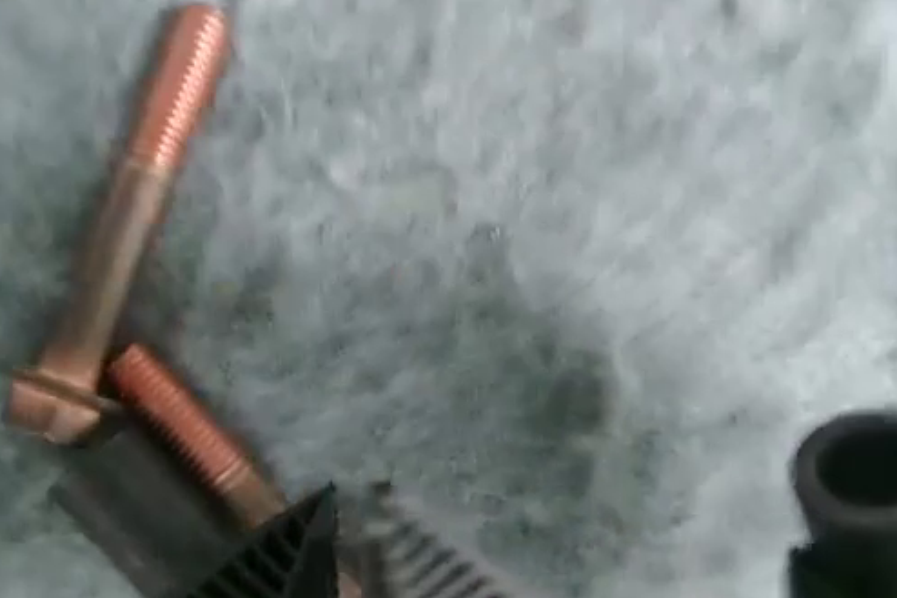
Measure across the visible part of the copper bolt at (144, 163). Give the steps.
True size ~ 7.6 cm
Opposite edges: (43, 434), (203, 7)
Size in the image = sqrt((203 - 43)**2 + (434 - 7)**2) = 456 px
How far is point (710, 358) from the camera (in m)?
0.158
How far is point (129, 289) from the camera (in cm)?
13.3
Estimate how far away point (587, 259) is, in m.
0.153
